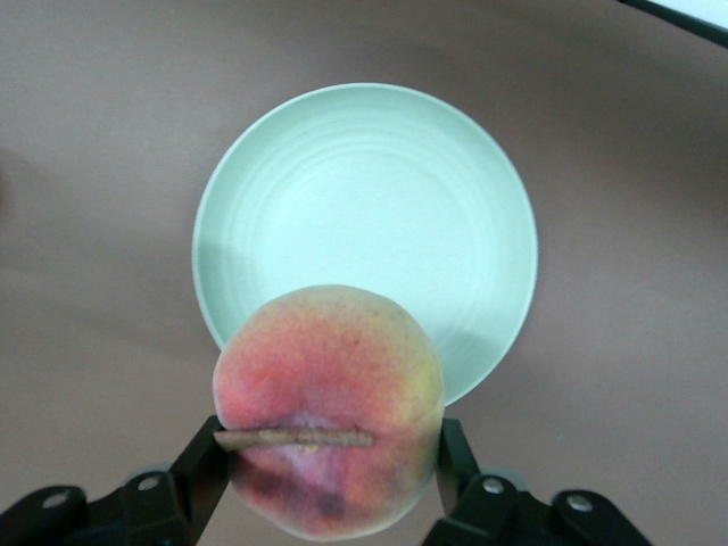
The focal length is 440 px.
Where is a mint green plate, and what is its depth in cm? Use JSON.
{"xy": [370, 187], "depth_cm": 30.8}
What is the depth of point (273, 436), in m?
0.128
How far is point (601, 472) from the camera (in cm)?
33.3
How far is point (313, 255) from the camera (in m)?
0.311
